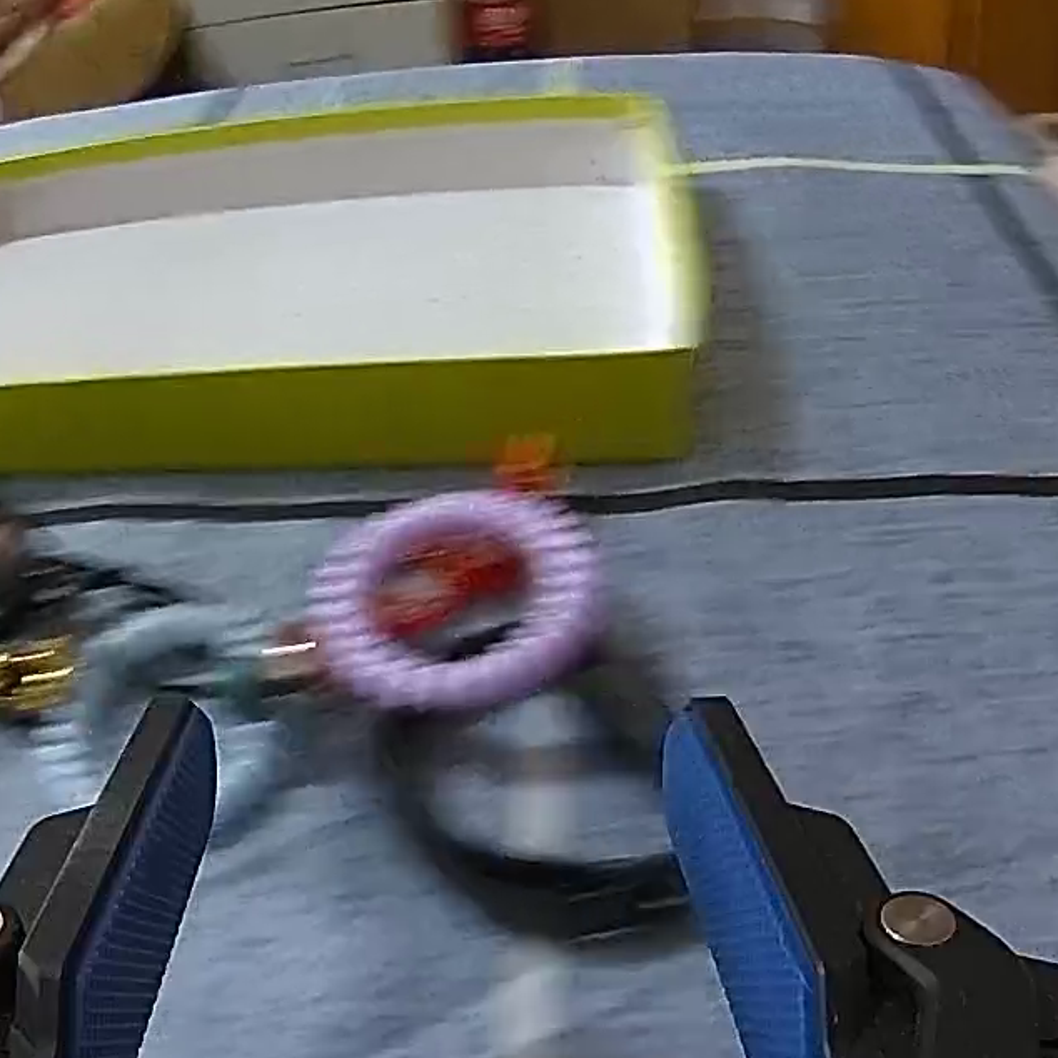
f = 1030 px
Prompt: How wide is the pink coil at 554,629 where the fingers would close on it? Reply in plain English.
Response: Looks like 0.054 m.

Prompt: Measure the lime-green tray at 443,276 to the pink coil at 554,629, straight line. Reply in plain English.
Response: That's roughly 0.161 m.

